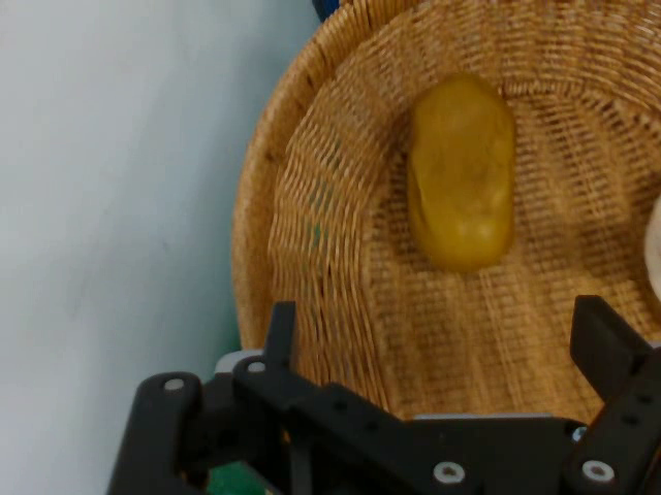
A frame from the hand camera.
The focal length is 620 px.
Does the camera see the oblong yellow-brown potato at (463,174) from a shorter distance than the spot at (523,76)? -> Yes
Does the camera see the spot at (402,326) from a shorter distance than the spot at (125,272)? -> Yes
Does the camera see the spot at (172,278) from a shorter distance than the spot at (623,32)? -> No
How far back from the lens is the spot at (596,207)? -> Approx. 29.1 centimeters
How far would I have to move to get from the spot at (523,76) to the oblong yellow-brown potato at (463,174) in a straight line? -> Approx. 8.6 centimeters
Less than 10 centimeters from the camera: is that where the spot at (549,220) is? -> No
